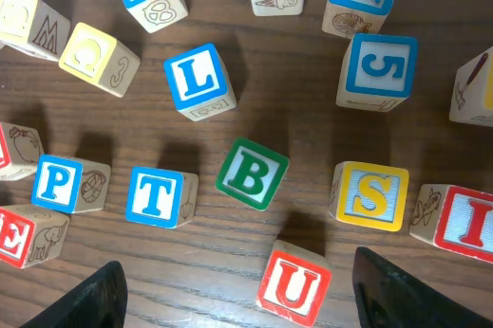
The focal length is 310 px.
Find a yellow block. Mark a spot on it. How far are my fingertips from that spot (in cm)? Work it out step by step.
Where the fingertips would meet: pixel (229, 282), depth ≈ 9.5 cm
Yellow block: pixel (372, 183), depth ≈ 14.7 cm
Forward = object depth − fingertip depth = 14.7 − 9.5 = 5.2 cm
Right of the fingertips ≈ 6.9 cm
Down from the fingertips ≈ -2.8 cm
Straight-line distance = √(forward² + right² + down²) = √(5.2² + 6.9² + (-2.8)²) = 9.1 cm
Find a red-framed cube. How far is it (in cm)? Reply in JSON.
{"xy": [3, 147], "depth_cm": 18.6}
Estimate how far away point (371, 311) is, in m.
0.084
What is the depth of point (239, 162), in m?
0.159
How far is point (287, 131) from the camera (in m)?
0.185
